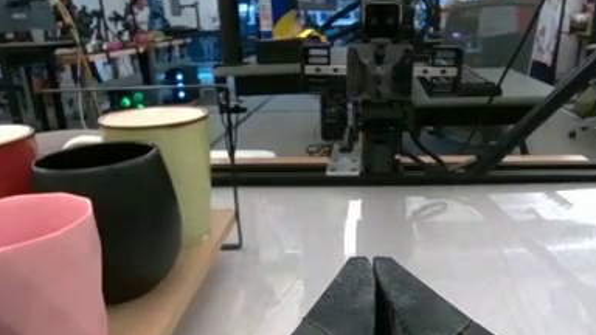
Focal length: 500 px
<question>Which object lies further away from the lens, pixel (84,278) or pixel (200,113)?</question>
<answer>Pixel (200,113).</answer>
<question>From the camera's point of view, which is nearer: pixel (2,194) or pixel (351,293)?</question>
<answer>Pixel (351,293).</answer>
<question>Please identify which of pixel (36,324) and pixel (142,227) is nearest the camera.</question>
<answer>Pixel (36,324).</answer>
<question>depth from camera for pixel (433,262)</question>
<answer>50.7 cm.</answer>
